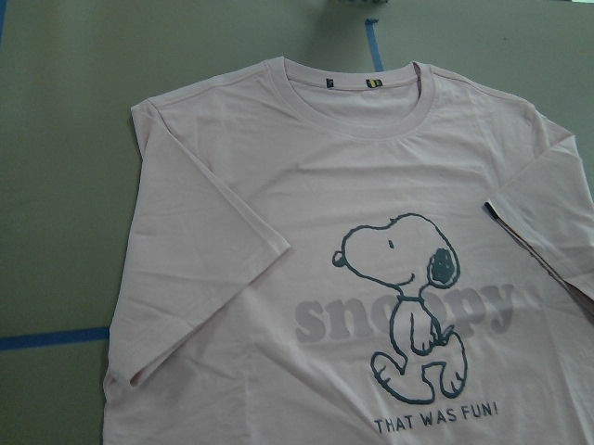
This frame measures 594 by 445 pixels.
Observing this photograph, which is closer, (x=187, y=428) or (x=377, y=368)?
(x=187, y=428)

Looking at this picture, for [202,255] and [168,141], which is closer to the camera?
[202,255]

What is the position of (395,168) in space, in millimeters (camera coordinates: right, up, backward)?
(100, 58, -441)

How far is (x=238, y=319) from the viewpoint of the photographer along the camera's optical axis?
1.159 ft

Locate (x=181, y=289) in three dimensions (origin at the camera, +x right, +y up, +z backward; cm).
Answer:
(-9.5, -5.3, -35.4)

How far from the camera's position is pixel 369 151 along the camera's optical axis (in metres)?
0.444

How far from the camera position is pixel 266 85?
17.93 inches

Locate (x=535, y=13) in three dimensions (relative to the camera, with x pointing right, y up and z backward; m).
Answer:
(0.326, 0.290, -0.586)

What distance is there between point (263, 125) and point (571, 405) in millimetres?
378

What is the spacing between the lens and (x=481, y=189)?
448mm

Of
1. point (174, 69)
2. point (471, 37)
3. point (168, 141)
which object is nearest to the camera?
point (168, 141)

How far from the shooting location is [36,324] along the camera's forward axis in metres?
0.327

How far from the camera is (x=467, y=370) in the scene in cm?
36.7

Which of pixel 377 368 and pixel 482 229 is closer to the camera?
pixel 377 368

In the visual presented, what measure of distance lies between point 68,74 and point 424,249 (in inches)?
15.16

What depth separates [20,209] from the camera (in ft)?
1.183

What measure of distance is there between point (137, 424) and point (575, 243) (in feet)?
1.439

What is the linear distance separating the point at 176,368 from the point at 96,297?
0.086 metres

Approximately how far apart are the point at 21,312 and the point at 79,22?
30.5 centimetres

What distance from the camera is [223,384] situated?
331mm

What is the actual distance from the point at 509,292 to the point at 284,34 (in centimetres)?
36.3

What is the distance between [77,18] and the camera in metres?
0.452

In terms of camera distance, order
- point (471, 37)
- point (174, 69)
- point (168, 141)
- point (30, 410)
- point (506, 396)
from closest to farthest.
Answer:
point (30, 410), point (506, 396), point (168, 141), point (174, 69), point (471, 37)
